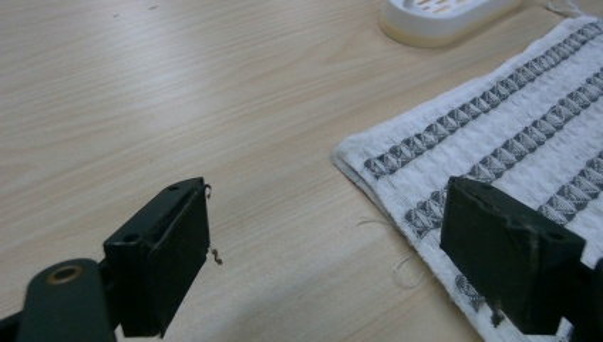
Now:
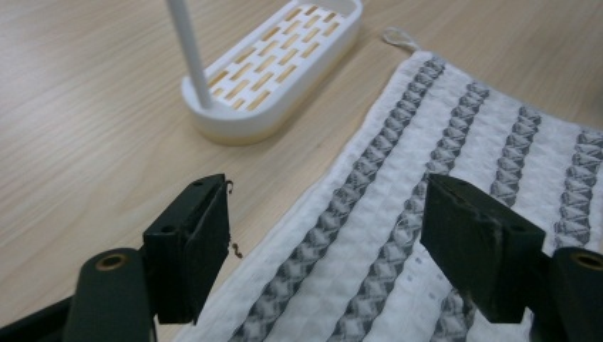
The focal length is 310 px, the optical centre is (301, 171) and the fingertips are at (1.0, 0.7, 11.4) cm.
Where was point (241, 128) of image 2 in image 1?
[423, 28]
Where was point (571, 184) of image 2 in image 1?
out of view
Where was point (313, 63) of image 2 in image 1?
out of view
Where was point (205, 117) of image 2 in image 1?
[397, 9]
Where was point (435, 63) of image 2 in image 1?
[599, 25]
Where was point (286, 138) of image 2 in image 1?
[455, 48]
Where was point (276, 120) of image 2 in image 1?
[451, 33]
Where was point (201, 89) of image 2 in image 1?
out of view
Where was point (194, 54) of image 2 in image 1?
out of view
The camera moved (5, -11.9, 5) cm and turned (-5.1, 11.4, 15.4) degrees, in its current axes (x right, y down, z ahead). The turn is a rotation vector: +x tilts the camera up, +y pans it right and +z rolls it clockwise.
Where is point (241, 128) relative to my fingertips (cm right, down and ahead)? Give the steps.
Same point in image 1: (423, 28)
Lens distortion: small
Corrected for the turn = (423, 28) rotated by (5.1, -11.4, -15.4) degrees = (316, -19)
Parallax in y = -19 - 128 = -147 px
Pixels from centre = -19 - 171 = -190 px
Depth = (focal length · move down - pixels from centre · move ahead) / parallax = (310 · (-11.9) - (-190) · 5) / (-147) = (-3689 - (-950)) / (-147) = -2739 / (-147) = 18.6 cm
Right of the camera = (x - centre x) · depth / focal length = (241 - 301) · 18.6 / 310 = -3.6 cm
Down from the camera = (y - centre y) · depth / focal length = (128 - 171) · 18.6 / 310 = -2.6 cm
Offset = (right, down, depth) - fingertips = (-3.6, -2.6, 18.6) - (1.0, 0.7, 11.4) = (-4.6, -3.3, 7.2) cm
Between the fingers? no
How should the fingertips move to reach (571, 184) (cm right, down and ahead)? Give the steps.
Same point in image 1: out of view, so can't triangulate
Depth ≈ 17.9 cm
Right of the camera = (x - centre x) · depth / focal length = (571 - 301) · 17.9 / 310 = 15.6 cm
Down from the camera = (y - centre y) · depth / focal length = (184 - 171) · 17.9 / 310 = 0.8 cm
Offset = (right, down, depth) - fingertips = (15.6, 0.8, 17.9) - (1.0, 0.7, 11.4) = (14.6, 0.1, 6.5) cm
Between the fingers? no
